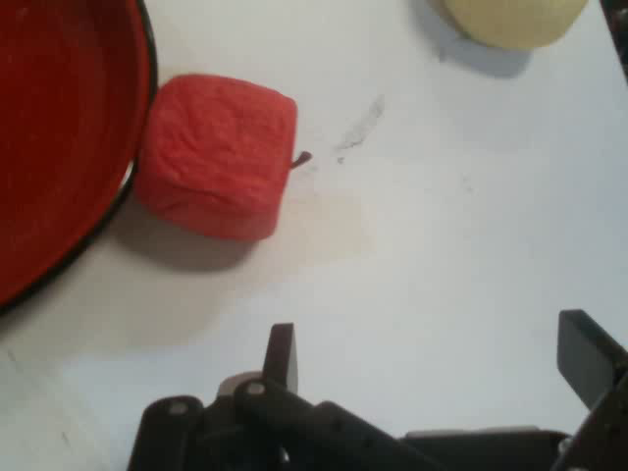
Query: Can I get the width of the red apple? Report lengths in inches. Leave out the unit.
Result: 2.3
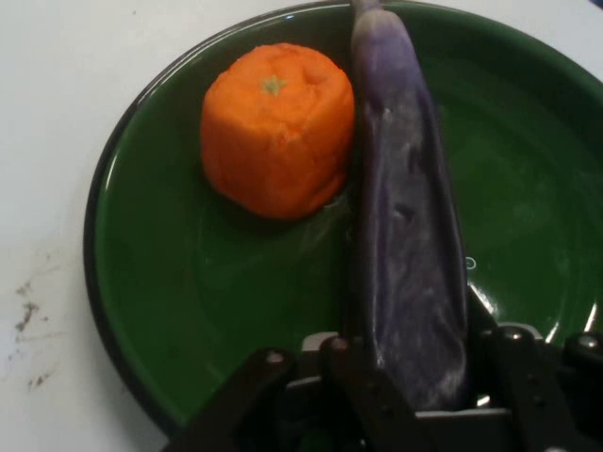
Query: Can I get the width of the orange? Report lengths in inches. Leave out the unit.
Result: 2.4
